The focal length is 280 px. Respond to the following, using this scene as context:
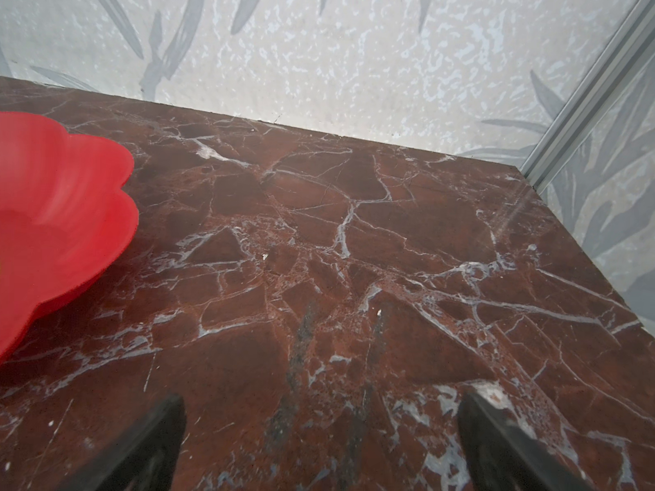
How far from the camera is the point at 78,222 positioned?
210 millimetres

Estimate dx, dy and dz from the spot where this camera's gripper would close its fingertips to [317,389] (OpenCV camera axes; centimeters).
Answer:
(-0.3, 3.3, 7.7)

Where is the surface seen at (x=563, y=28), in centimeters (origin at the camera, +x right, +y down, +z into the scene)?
(28.9, -24.9, 34.8)

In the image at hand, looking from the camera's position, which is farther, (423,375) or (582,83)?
(582,83)

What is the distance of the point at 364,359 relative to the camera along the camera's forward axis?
18.9cm

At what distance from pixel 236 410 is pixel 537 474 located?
0.141 m

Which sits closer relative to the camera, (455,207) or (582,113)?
(455,207)

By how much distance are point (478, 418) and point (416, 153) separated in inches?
14.83

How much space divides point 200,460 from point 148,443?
85mm

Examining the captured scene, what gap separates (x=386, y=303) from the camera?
0.730 feet

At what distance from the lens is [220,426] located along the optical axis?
0.149 metres

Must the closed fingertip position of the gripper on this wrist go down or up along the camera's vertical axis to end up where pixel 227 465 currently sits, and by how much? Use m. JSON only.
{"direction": "down", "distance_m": 0.054}

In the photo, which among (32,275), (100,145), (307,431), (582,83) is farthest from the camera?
(582,83)

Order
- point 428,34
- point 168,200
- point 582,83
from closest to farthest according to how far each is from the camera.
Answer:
point 168,200
point 428,34
point 582,83

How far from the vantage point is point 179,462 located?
5.35 inches

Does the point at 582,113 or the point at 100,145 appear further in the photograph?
the point at 582,113

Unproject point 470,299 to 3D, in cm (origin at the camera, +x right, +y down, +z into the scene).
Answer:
(12.3, 4.3, 24.2)

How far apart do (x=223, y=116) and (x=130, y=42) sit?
0.148m

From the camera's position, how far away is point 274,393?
0.541ft

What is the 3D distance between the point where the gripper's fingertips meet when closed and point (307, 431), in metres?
0.077

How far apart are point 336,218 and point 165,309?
0.547 ft

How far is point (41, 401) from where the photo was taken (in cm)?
14.1

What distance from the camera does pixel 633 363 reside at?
22.7 cm

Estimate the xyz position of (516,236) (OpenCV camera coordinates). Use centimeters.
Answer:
(21.0, -0.9, 31.4)

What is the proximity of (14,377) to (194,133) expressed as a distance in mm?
282

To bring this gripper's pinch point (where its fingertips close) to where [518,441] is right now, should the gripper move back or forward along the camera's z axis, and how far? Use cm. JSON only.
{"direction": "back", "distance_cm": 2.3}

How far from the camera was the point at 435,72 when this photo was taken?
0.380 metres
